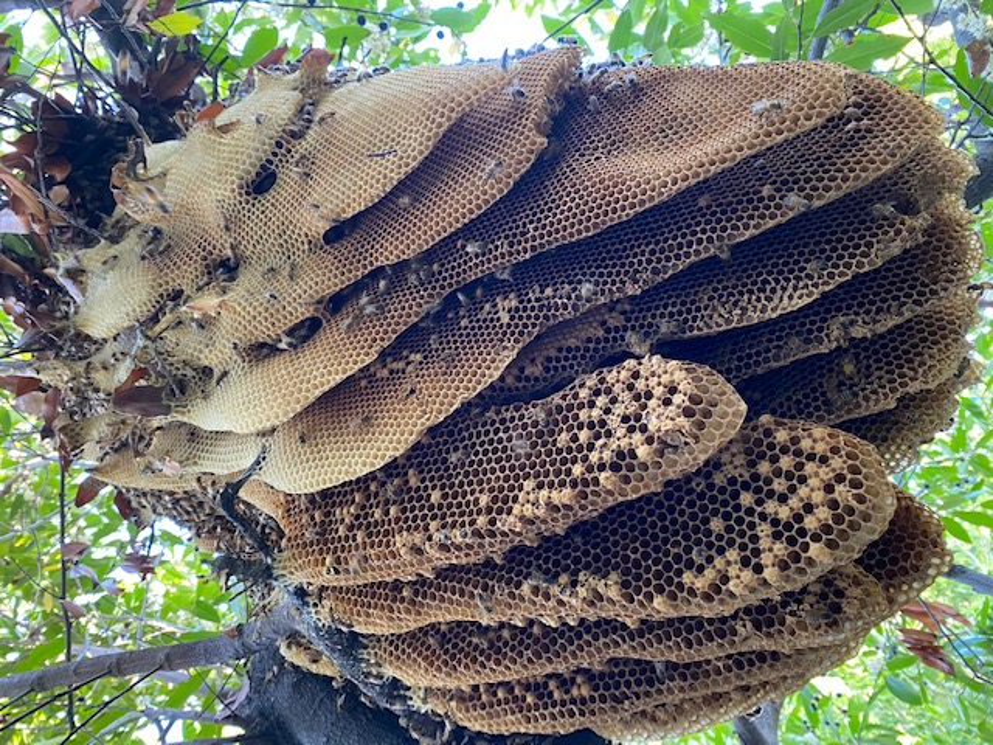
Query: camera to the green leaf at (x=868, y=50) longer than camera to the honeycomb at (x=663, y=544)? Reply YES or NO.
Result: YES
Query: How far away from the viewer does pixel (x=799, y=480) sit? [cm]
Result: 40cm
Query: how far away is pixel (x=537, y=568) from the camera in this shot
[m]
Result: 0.43m
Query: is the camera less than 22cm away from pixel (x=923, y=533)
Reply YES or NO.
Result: NO
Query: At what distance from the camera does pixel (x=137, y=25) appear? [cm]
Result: 56cm
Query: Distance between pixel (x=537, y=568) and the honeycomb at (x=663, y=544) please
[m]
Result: 0.06m
